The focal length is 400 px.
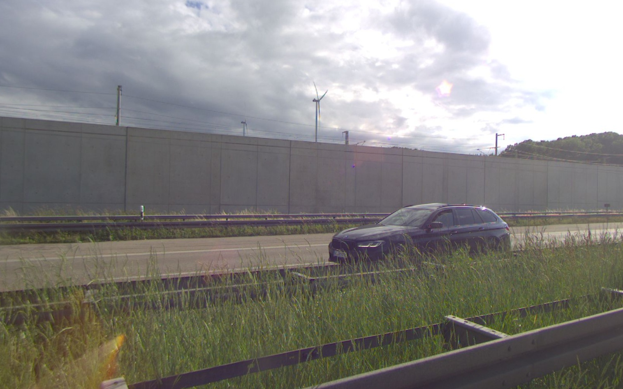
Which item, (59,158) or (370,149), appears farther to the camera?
(370,149)

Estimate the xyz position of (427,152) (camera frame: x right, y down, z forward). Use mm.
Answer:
(9655, -3376, 33589)

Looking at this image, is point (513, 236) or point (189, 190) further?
point (189, 190)

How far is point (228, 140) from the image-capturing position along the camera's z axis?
25.1 meters

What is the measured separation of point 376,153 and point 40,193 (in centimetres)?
2148

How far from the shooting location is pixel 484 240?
565cm

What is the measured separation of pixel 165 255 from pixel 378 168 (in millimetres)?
22507

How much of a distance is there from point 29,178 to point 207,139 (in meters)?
9.14

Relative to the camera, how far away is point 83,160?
2118 centimetres

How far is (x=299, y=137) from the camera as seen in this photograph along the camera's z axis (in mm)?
27583

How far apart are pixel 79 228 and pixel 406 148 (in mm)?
24008

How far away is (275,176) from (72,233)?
1321 centimetres

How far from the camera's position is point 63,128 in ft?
68.1

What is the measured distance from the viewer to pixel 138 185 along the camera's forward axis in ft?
73.8

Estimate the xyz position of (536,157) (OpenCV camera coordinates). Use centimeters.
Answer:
(2314, -367, 4145)

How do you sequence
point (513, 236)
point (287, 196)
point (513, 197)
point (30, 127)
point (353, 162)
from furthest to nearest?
point (513, 197) > point (353, 162) > point (287, 196) > point (30, 127) > point (513, 236)

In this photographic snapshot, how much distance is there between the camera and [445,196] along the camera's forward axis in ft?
114

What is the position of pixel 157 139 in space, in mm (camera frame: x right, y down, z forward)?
(-8722, -3000, 22992)

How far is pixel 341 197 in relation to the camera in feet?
96.1

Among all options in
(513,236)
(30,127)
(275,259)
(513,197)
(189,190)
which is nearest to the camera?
(513,236)

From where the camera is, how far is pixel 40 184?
20.3m

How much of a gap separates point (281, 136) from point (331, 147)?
3943mm

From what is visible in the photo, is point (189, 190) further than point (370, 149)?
No
